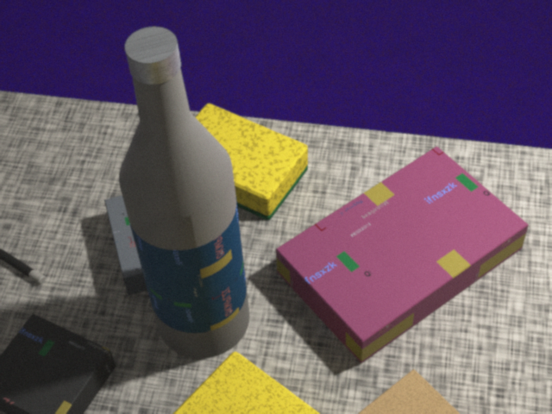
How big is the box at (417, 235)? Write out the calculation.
True span ≈ 18.1 cm
Opposite edges: (313, 310), (484, 187)
Span in the image = √((484 - 313)² + (310 - 187)²) = 211 px
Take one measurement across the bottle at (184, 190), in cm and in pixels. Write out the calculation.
True span ≈ 7.4 cm
Opposite edges: (125, 206), (233, 178)
Span in the image = √((233 - 125)² + (206 - 178)²) = 112 px
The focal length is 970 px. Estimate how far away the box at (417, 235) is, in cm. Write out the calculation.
Distance = focal length × true span / span in the image = 970 × 18.1 / 211 = 83.2 cm
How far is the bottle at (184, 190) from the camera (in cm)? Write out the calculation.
Distance = focal length × true span / span in the image = 970 × 7.4 / 112 = 64.1 cm
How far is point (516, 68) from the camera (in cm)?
225.9
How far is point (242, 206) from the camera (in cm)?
85.6
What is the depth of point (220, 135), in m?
0.871
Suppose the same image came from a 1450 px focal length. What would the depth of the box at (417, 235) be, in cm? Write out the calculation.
Distance = focal length × true span / span in the image = 1450 × 18.1 / 211 = 124.4 cm
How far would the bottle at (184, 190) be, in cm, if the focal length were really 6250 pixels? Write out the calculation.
Distance = focal length × true span / span in the image = 6250 × 7.4 / 112 = 412.9 cm
